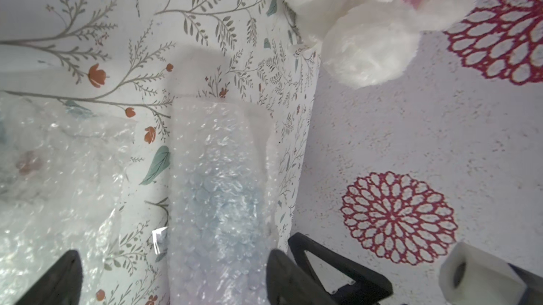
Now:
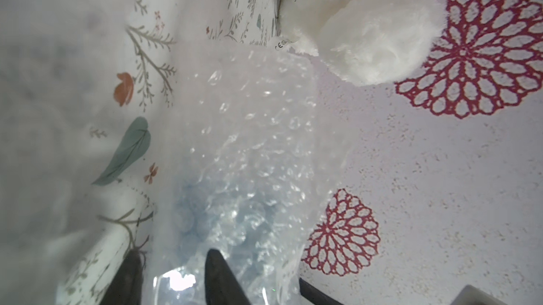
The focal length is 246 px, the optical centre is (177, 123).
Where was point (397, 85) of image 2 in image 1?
[462, 57]
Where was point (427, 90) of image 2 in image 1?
[504, 58]
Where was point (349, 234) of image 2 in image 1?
[419, 221]
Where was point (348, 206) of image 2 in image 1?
[415, 192]
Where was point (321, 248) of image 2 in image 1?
[387, 236]
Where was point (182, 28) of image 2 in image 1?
[183, 89]
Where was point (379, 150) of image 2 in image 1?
[447, 130]
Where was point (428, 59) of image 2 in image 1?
[501, 24]
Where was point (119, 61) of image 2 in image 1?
[144, 123]
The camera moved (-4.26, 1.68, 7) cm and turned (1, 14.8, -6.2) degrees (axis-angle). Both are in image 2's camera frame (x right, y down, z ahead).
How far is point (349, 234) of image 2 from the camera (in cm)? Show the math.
In image 1: (419, 221)
Lens distortion: small, but non-square pixels can throw off triangulation
Depth ≈ 48.8 cm
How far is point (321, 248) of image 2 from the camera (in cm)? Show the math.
In image 1: (387, 236)
Lens distortion: small, but non-square pixels can throw off triangulation
Depth ≈ 51.0 cm
